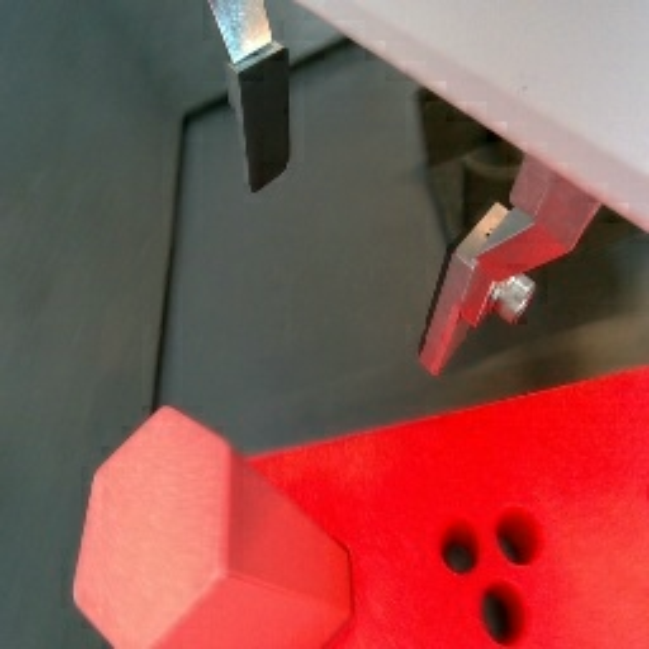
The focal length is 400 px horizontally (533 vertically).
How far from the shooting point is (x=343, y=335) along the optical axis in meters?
0.250

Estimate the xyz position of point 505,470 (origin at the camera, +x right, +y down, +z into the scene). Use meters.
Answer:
(0.071, 0.040, 0.148)

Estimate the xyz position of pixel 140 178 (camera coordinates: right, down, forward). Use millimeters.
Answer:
(-147, -93, 329)

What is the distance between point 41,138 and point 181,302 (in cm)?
13.6

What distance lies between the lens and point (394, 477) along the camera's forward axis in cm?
15.9

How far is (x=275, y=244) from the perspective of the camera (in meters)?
0.297

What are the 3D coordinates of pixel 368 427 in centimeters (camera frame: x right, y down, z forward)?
(2.9, 4.2, 22.3)

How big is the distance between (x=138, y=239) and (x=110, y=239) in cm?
2.0

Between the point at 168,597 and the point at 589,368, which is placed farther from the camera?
the point at 589,368

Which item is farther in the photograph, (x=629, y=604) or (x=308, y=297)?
(x=308, y=297)

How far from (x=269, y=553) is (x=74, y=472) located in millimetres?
193

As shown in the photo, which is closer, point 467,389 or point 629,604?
point 629,604

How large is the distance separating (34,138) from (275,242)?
185mm

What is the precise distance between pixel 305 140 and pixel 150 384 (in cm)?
19.0

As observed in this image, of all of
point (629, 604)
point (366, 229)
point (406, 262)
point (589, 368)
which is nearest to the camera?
point (629, 604)

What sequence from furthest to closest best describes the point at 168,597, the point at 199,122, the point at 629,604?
the point at 199,122
the point at 629,604
the point at 168,597

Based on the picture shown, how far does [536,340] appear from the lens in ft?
0.702

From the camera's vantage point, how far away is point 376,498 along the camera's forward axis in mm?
158

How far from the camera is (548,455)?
0.479 ft

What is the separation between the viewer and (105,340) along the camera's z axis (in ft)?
0.860

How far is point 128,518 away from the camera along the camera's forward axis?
0.236 feet

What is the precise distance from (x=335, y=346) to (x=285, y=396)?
0.129 feet

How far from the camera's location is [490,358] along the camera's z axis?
21.8cm
